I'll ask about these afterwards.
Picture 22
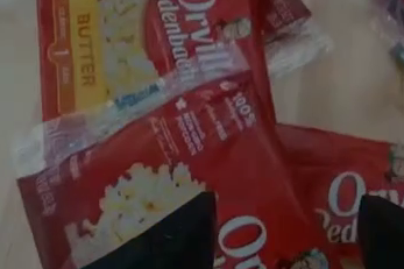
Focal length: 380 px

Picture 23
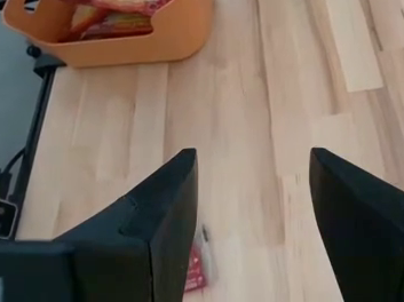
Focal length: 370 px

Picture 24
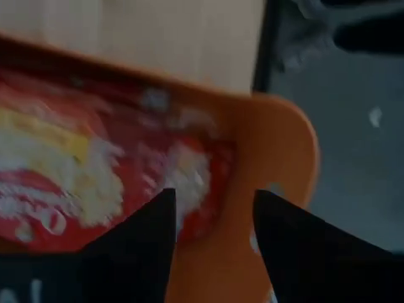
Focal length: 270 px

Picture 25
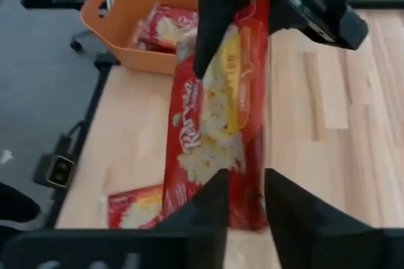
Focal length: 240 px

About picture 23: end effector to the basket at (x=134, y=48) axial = 40 cm
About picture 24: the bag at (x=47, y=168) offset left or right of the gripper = 10 cm left
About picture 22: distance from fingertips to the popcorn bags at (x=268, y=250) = 3 cm
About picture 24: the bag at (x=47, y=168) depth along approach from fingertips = 6 cm
